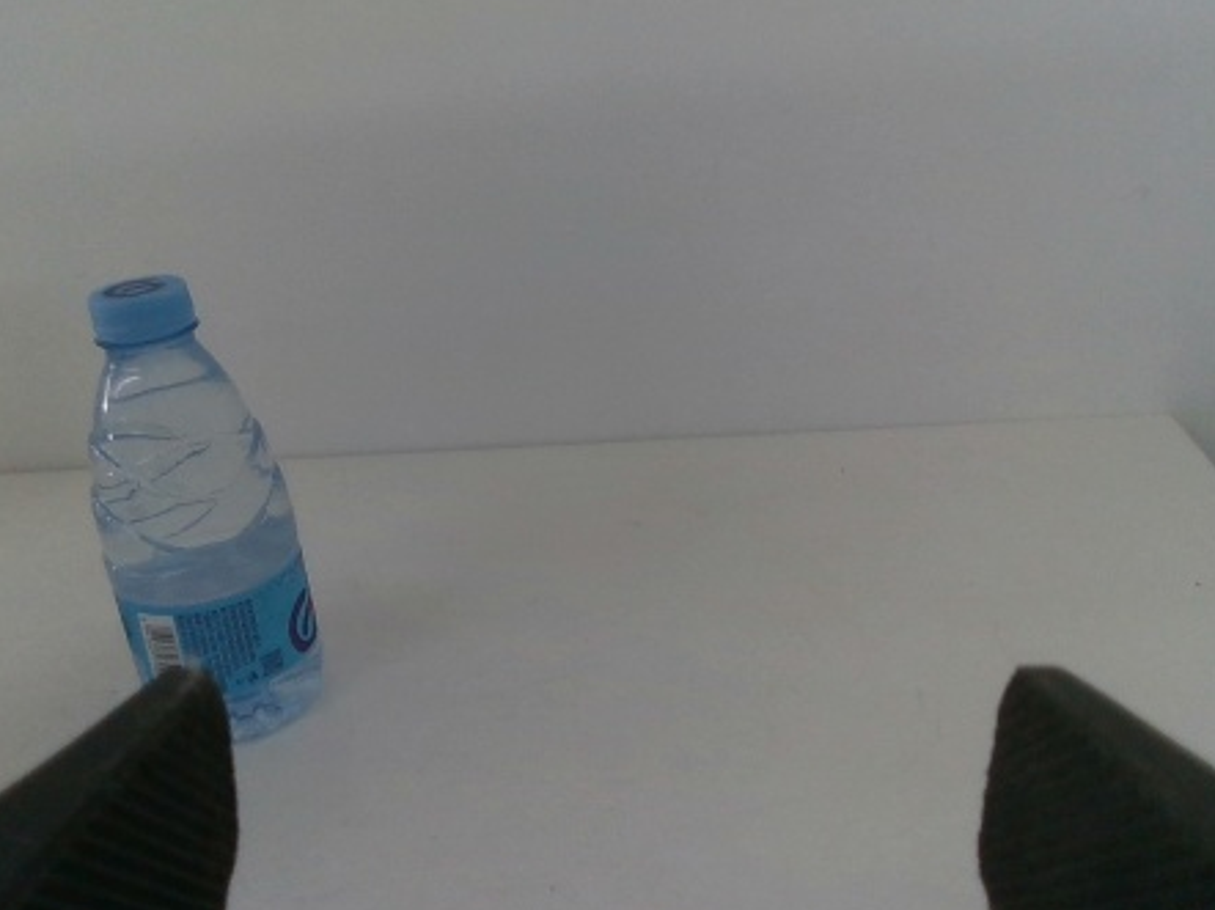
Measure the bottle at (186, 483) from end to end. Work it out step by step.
Actual size ≈ 16.3 cm
Edges: (141, 278), (244, 739)
Size in pixels = √((244 − 141)² + (739 − 278)²) = 472 px
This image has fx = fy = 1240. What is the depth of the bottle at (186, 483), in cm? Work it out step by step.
Depth = focal length × actual size ÷ size in pixels = 1240 × 16.3 ÷ 472 = 42.8 cm
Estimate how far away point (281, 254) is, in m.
0.63
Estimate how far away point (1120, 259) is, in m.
0.58
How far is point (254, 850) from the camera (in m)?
0.39
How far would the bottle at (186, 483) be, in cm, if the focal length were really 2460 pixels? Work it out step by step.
Depth = focal length × actual size ÷ size in pixels = 2460 × 16.3 ÷ 472 = 85.0 cm
